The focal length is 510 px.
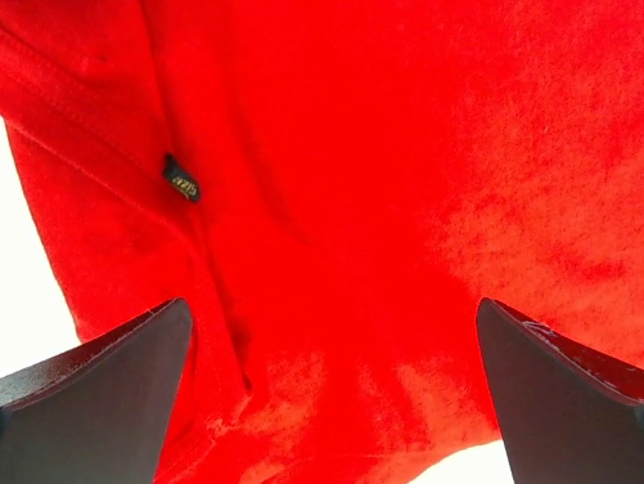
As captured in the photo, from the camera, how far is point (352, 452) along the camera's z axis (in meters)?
0.230

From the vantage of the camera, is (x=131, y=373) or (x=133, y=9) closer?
(x=131, y=373)

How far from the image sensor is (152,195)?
174 millimetres

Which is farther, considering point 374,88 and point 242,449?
point 242,449

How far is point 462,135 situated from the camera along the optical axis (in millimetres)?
183

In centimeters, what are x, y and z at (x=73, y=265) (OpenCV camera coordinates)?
(-8.9, 0.9, 18.3)

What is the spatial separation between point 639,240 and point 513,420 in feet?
0.436

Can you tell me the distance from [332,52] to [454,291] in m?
0.105

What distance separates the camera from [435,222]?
0.194 meters

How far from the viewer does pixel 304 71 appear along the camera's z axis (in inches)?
6.70

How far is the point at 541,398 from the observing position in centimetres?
10.1

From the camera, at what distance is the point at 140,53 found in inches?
6.47

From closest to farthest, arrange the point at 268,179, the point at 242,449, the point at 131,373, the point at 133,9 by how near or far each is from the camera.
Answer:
the point at 131,373
the point at 133,9
the point at 268,179
the point at 242,449

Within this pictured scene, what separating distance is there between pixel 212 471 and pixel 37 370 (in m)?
0.155

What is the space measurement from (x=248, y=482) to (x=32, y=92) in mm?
181

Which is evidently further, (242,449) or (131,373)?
(242,449)

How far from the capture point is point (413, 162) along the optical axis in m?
0.185

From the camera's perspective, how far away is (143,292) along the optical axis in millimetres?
188

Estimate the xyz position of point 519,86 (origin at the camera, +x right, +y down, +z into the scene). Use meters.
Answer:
(0.070, -0.055, 0.177)

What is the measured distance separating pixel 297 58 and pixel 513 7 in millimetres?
74

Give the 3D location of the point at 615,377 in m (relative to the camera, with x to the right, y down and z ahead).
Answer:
(0.051, 0.023, 0.084)

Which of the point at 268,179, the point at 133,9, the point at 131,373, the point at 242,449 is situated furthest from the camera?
the point at 242,449

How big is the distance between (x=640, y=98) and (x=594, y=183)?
3.4cm
